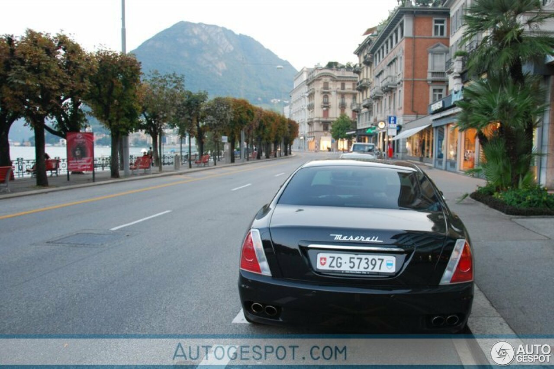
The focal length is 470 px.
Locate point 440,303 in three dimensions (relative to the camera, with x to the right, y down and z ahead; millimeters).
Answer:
(1171, 853, 3338)

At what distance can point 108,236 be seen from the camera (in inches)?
331

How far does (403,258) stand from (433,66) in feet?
161

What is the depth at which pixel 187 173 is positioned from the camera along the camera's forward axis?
30.5 m

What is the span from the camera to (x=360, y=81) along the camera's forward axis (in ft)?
249

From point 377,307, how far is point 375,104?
6569cm

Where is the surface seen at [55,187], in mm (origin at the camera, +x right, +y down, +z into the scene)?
(-9046, 106, 19000)

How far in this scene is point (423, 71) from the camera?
4822 centimetres

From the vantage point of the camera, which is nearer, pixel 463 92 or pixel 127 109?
pixel 463 92

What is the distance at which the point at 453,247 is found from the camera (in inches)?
137

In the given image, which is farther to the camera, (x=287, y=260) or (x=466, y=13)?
(x=466, y=13)

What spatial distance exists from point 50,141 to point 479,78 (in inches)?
3168

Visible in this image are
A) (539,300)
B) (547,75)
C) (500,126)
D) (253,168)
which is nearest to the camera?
(539,300)

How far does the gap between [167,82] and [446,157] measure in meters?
19.5

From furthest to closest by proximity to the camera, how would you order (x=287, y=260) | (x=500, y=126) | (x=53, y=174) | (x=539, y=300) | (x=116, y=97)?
(x=53, y=174) → (x=116, y=97) → (x=500, y=126) → (x=539, y=300) → (x=287, y=260)

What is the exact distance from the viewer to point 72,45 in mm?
19172

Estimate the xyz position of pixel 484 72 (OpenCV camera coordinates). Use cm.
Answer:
(554, -300, 1243)

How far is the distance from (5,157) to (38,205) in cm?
1127

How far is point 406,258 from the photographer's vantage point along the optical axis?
3391mm

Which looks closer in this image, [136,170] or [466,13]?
[466,13]

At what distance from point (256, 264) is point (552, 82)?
1477 centimetres

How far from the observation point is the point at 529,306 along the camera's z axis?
4570mm

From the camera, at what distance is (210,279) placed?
5656 mm
